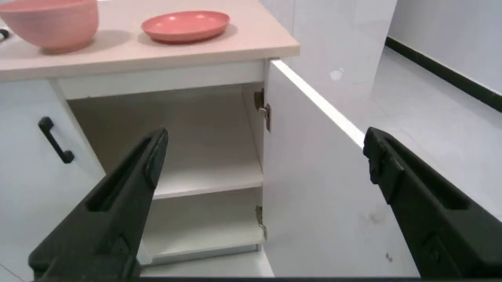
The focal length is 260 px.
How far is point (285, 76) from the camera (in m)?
0.38
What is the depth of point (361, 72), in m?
1.15
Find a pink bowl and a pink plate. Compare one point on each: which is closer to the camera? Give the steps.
Pink bowl: pixel (55, 23), depth ~ 39.2 cm
Pink plate: pixel (161, 26), depth ~ 50.8 cm
Depths: 39.2 < 50.8
Closer to the camera: pink bowl
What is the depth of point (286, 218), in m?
0.53
